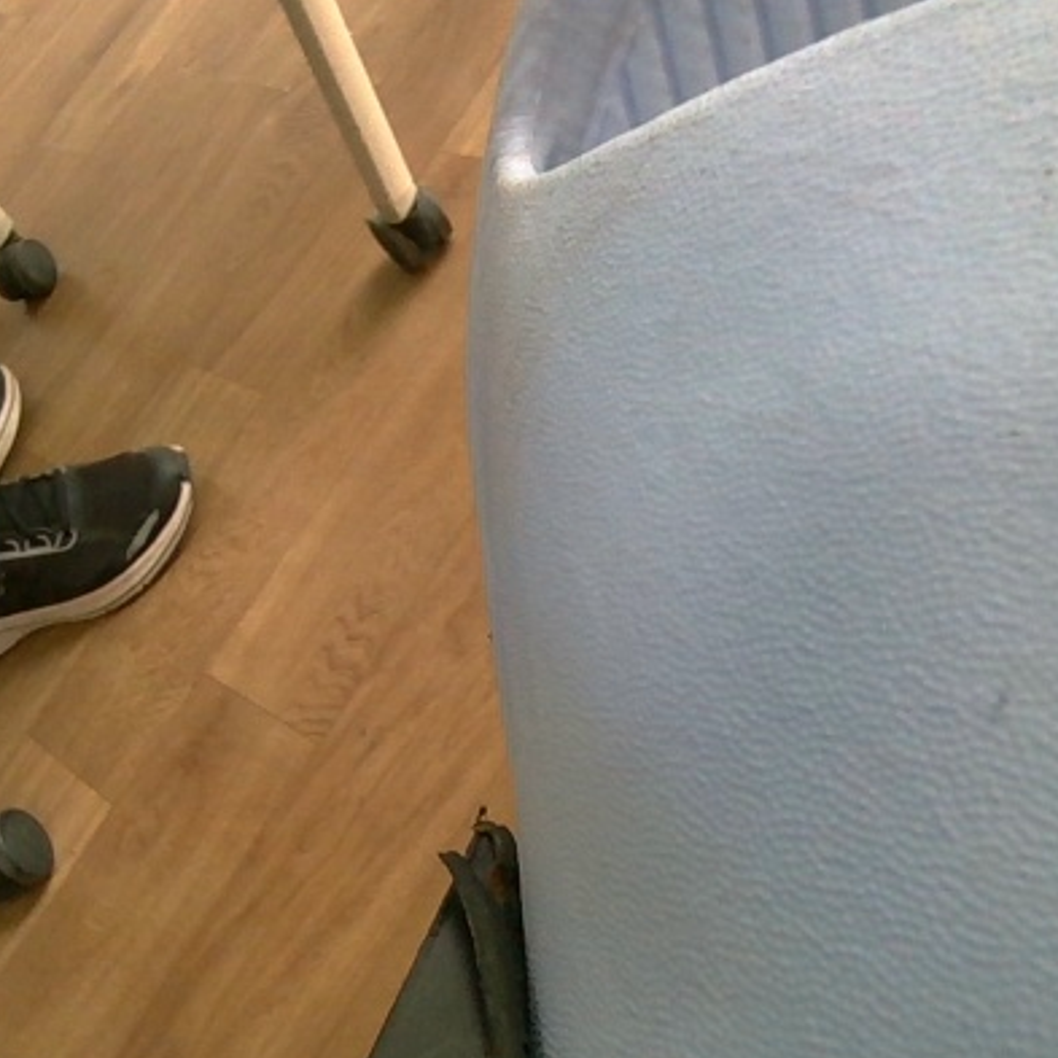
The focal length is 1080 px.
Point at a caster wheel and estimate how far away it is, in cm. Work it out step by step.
Pixel: (418, 238)
Edges: (385, 252), (444, 213)
Apparent span = √((444 − 385)² + (252 − 213)²) = 71 px
True span ≈ 4.8 cm
Distance from the camera = focal length × true span / apparent span = 1080 × 4.8 / 71 = 73.0 cm
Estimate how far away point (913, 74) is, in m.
0.061
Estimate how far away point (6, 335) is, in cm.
98.6
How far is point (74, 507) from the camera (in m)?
0.754
